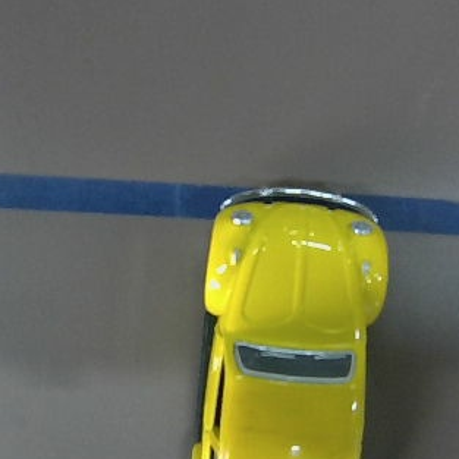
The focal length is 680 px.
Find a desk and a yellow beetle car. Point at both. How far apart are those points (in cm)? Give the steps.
Desk: pixel (34, 54), depth: about 19.3 cm
Yellow beetle car: pixel (286, 393), depth: about 16.9 cm
Offset in the image plane: about 11.4 cm
Depth offset = 19.3 - 16.9 = 2.4 cm
Distance = sqrt(offset in the image plane^2 + depth offset^2) = sqrt(11.4^2 + 2.4^2) = 11.6 cm
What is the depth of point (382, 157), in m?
0.20
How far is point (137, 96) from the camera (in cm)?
19.4
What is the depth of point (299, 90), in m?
0.19
